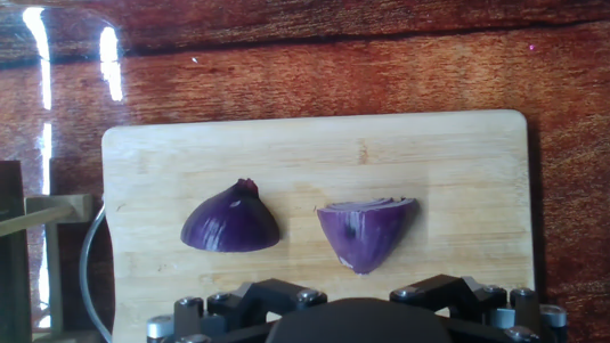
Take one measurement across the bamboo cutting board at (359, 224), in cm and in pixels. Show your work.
Actual size ≈ 32.9 cm
Opposite edges: (112, 237), (529, 216)
Apparent size = √((529 - 112)² + (237 - 216)²) = 418 px
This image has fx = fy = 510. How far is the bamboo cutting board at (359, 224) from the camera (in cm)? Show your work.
Distance = focal length · actual size / apparent size = 510 · 32.9 / 418 = 40.1 cm
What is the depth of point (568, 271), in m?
0.43
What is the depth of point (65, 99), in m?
0.42
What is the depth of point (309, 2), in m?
0.42
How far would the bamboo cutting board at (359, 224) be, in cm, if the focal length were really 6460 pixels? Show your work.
Distance = focal length · actual size / apparent size = 6460 · 32.9 / 418 = 508.5 cm
